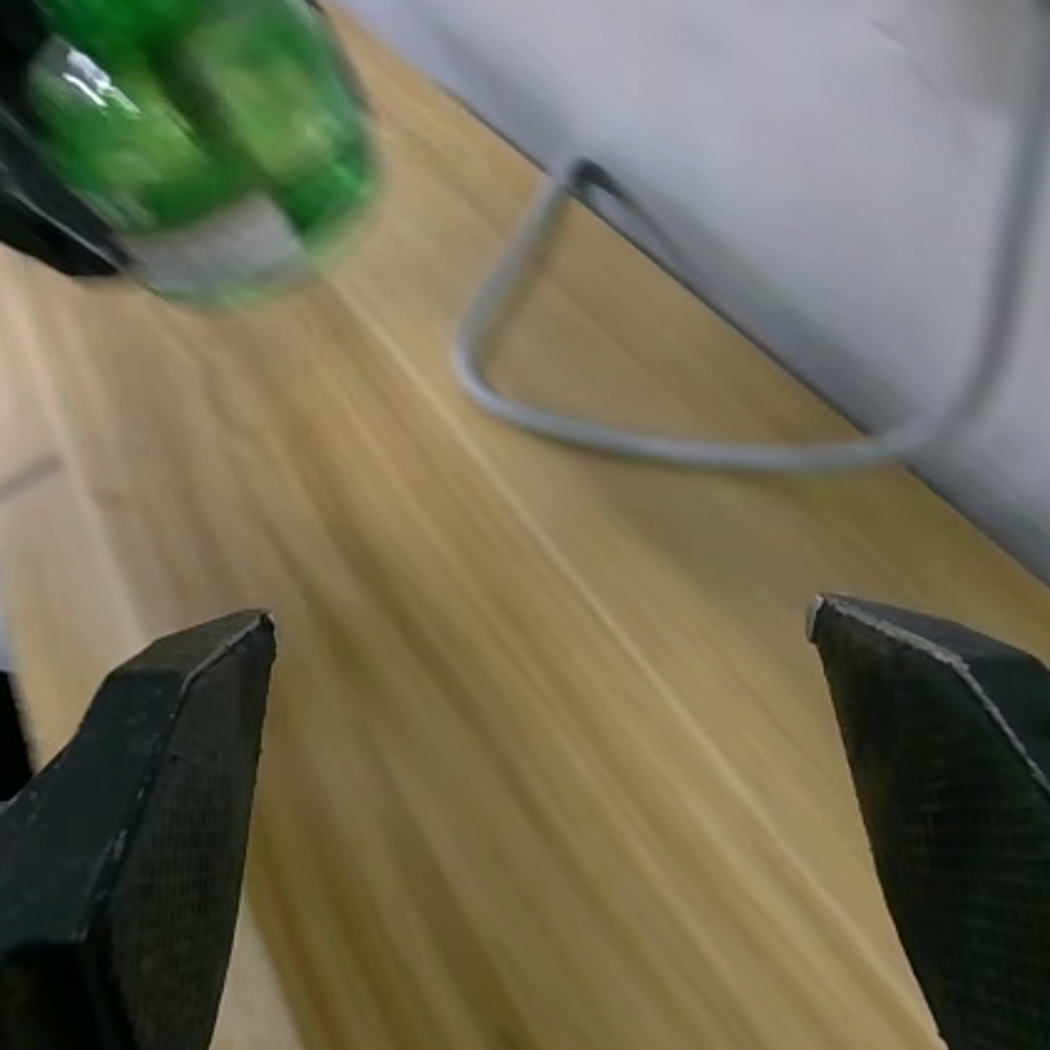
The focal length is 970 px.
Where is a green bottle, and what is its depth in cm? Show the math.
Position in the image: (202, 118)
Edges: (46, 132), (345, 85)
Size in the image = √((345 - 46)² + (132 - 85)²) = 303 px
Physical size ≈ 4.4 cm
Distance from the camera = focal length × physical size / size in the image = 970 × 4.4 / 303 = 14.1 cm
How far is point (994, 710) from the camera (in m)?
0.072
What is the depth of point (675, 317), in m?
0.350
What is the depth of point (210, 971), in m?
0.077
